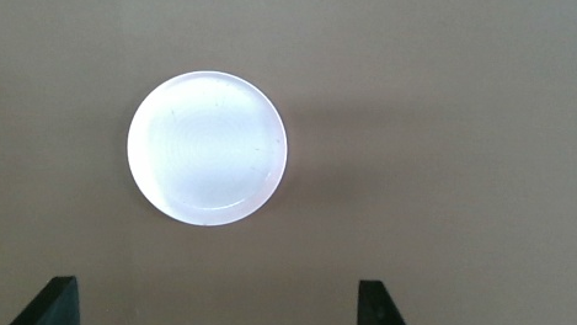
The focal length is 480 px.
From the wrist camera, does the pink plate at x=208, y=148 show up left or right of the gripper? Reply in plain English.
Easy: left.
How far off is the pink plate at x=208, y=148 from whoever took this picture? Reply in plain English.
22.4 in from the camera.
